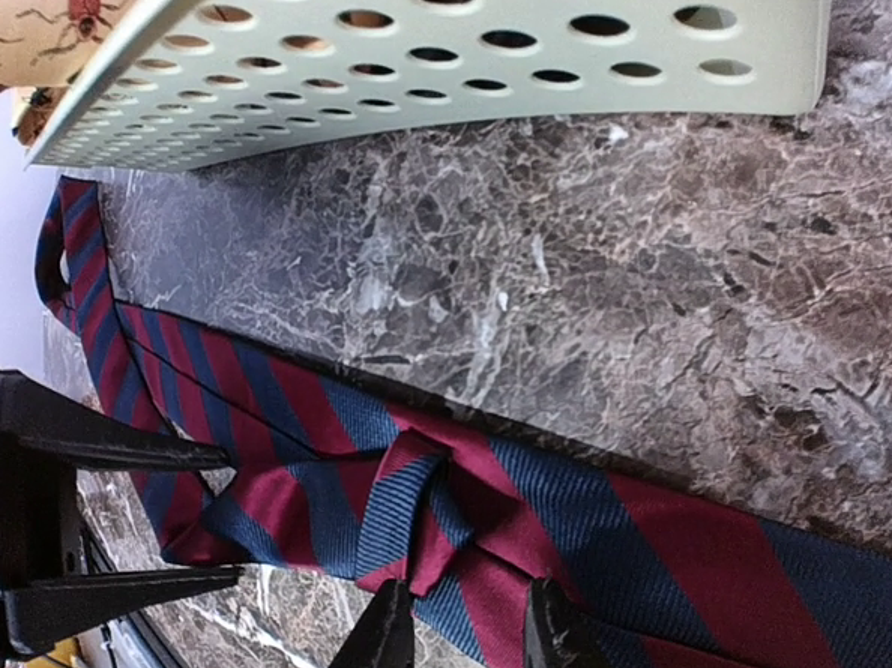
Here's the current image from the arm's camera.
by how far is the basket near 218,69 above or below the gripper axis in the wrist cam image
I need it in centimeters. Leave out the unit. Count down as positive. -9.9
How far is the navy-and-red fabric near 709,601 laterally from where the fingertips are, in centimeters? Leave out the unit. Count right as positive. 4.6
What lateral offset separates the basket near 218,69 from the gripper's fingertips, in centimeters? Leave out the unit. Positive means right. -4.9
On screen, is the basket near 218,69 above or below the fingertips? above
